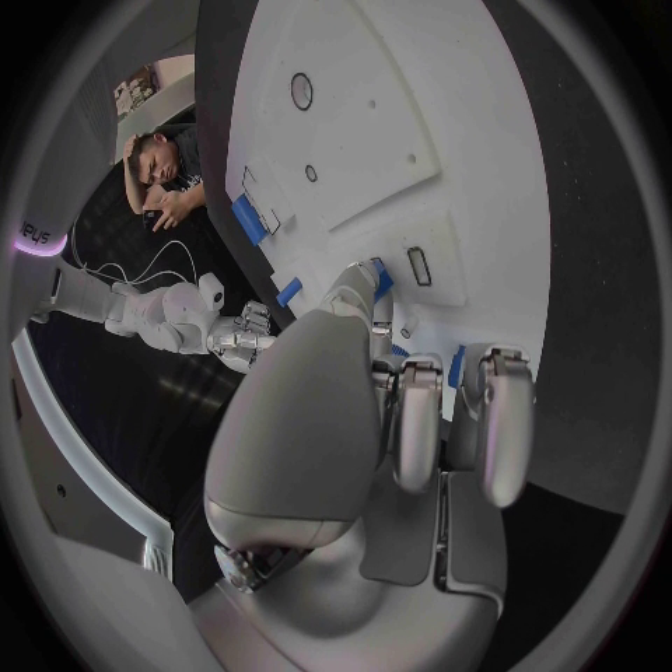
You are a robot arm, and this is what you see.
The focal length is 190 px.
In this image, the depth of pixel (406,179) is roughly 3 inches.
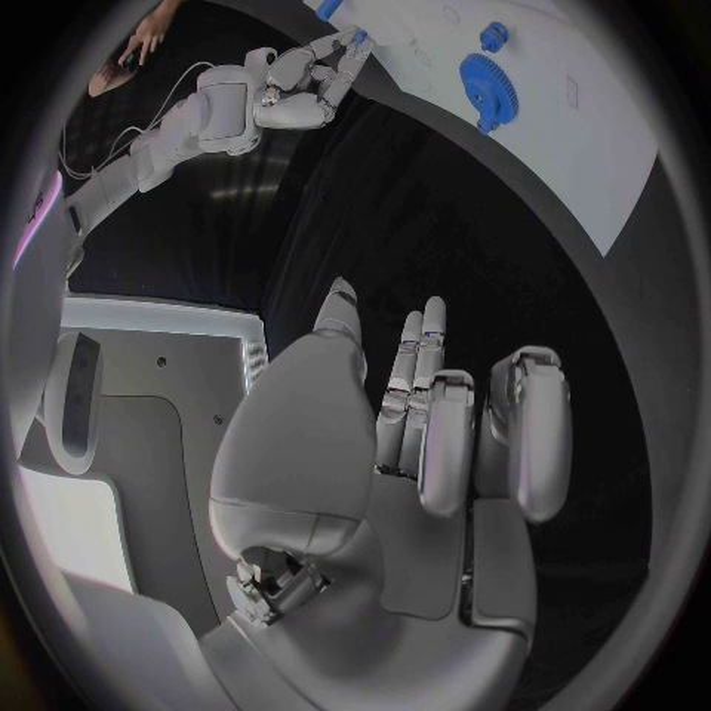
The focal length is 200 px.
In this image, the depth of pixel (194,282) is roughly 48 inches.
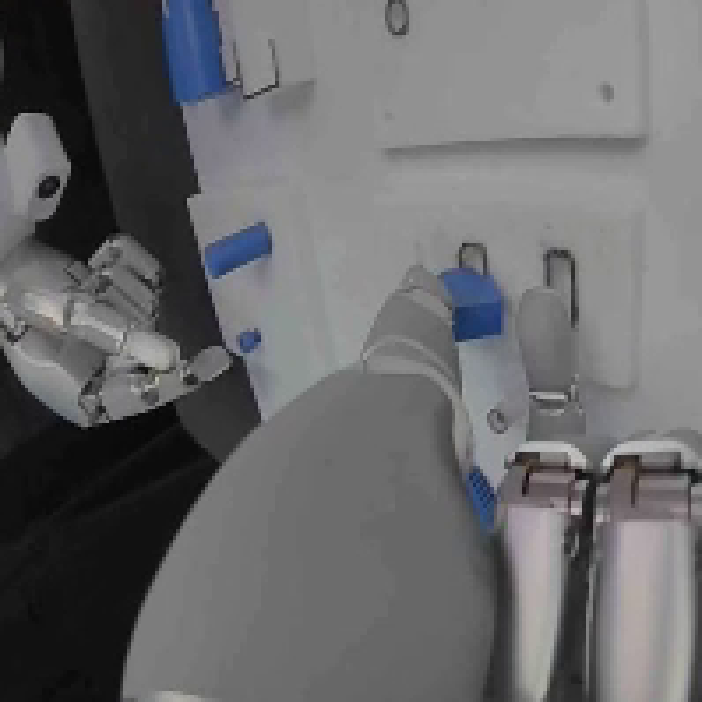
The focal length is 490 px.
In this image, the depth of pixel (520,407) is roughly 7 inches.
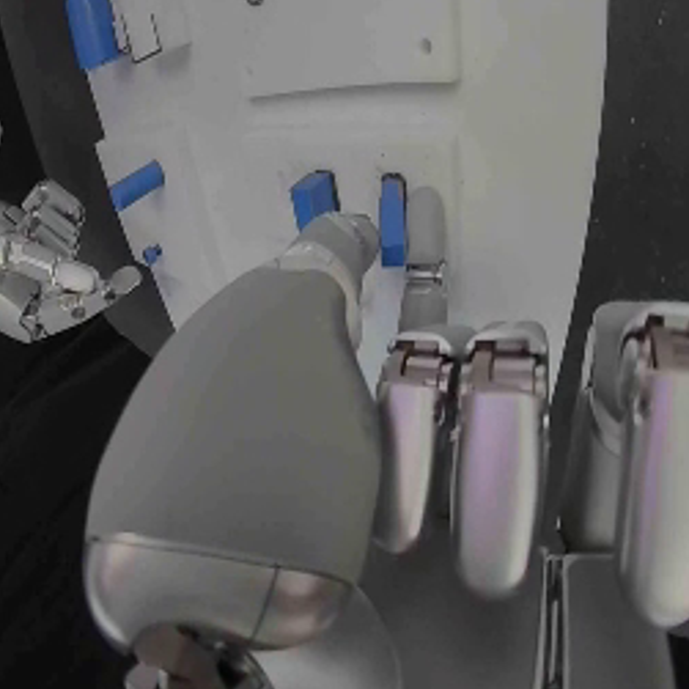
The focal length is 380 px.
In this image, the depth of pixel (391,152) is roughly 5 inches.
